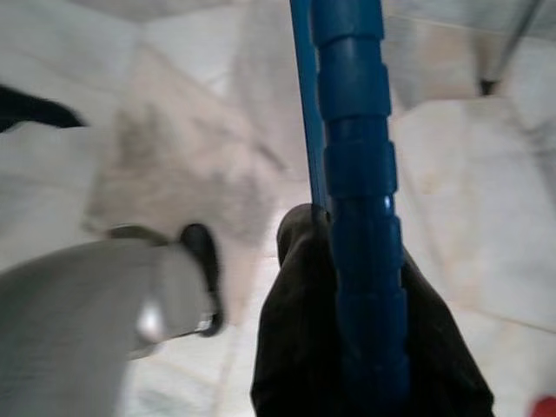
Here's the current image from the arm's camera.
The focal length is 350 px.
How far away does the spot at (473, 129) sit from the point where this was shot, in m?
0.678
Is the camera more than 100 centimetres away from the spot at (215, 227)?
Nope.
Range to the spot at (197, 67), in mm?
622
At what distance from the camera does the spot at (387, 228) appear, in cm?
5.9
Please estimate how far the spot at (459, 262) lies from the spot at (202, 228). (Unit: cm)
48.4
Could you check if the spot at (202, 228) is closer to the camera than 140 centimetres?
Yep.
